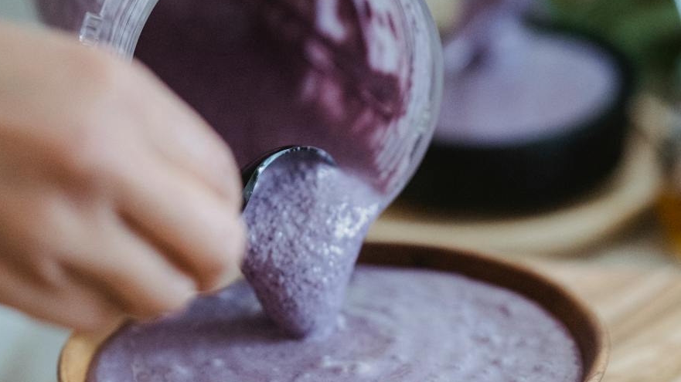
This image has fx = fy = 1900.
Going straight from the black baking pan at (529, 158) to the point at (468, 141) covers 2.9 cm.
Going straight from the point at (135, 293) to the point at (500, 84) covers 41.2 cm.
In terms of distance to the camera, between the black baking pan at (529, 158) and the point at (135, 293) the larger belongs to the black baking pan at (529, 158).
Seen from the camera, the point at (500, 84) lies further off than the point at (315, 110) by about 20.3 cm.
